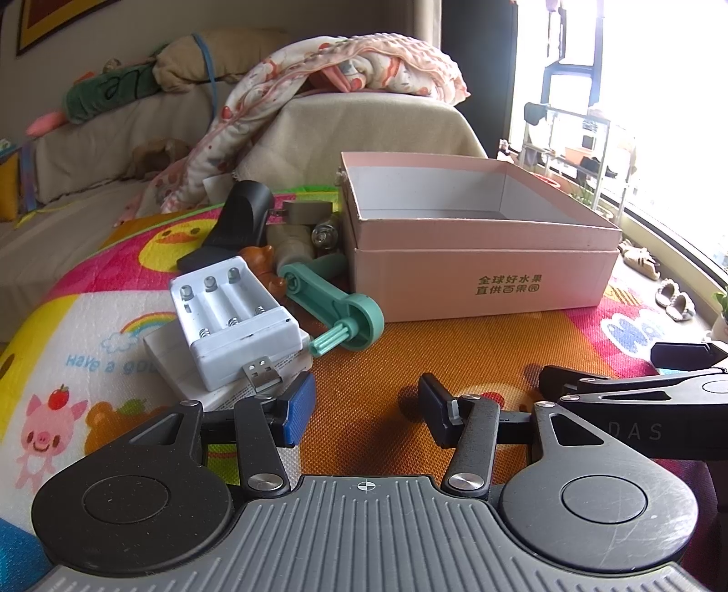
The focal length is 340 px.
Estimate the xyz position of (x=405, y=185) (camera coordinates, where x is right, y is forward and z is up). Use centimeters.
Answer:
(4.4, 35.7, 12.5)

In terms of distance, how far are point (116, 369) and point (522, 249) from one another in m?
0.259

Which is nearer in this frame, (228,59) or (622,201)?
(228,59)

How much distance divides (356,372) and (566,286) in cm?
16.1

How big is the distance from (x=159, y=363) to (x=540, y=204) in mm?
343

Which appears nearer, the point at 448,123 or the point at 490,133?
the point at 448,123

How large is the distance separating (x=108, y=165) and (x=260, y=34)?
26.18 inches

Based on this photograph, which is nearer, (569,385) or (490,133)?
(569,385)

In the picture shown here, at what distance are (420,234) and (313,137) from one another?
0.307 meters

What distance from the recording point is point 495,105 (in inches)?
34.97

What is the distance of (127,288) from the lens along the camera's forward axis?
0.231 metres

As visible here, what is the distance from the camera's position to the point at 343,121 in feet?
1.326

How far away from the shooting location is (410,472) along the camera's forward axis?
0.130 m

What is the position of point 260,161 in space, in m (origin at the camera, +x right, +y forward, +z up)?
(-0.132, 0.393, 0.176)

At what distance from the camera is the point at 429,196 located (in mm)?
368

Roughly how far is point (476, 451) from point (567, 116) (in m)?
2.743

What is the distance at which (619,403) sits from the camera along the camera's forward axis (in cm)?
9.4

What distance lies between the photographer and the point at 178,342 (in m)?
0.156

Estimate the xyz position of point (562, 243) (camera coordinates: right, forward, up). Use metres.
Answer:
(0.130, 0.195, 0.037)

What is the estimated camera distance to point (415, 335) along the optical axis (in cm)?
20.4

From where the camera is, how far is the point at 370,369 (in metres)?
0.181

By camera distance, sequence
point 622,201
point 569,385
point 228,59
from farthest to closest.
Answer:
1. point 622,201
2. point 228,59
3. point 569,385

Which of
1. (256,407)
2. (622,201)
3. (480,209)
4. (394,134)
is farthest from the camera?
(622,201)
